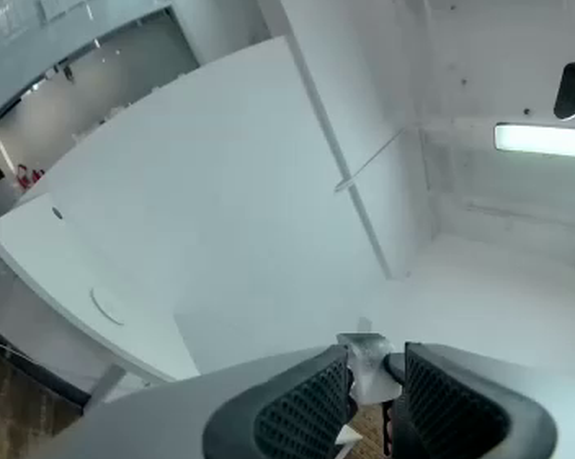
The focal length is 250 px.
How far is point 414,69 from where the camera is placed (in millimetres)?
1716

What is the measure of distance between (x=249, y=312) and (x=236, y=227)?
0.559 meters

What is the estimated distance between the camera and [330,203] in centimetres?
175.5

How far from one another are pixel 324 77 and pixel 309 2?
1.586 ft

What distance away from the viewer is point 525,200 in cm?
155.6

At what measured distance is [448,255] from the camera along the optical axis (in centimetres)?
229.1

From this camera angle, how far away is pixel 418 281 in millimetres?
2284

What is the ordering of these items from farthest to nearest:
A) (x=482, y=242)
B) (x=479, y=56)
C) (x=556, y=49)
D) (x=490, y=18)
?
(x=482, y=242), (x=479, y=56), (x=490, y=18), (x=556, y=49)

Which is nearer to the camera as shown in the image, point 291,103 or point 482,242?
point 291,103

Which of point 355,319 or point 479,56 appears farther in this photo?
point 355,319

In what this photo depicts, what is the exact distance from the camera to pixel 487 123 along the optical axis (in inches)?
58.44

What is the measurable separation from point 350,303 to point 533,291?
1794 mm

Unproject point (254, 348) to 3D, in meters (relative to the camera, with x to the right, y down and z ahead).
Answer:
(-0.260, 0.807, 1.681)

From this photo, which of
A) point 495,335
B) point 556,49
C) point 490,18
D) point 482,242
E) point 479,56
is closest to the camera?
point 556,49

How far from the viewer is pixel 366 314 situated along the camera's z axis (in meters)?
2.312

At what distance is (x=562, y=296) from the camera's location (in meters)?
1.286

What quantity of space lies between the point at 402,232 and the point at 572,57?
212.8 centimetres

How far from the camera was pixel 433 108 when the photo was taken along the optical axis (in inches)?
70.95

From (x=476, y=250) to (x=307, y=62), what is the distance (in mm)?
2453

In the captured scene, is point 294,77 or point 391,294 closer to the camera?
point 294,77

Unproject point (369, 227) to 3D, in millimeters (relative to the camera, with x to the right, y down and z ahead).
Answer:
(676, -11, 1979)

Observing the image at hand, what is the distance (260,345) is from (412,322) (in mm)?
1391

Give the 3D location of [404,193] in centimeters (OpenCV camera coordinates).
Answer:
(106.7, -34.2, 210.1)
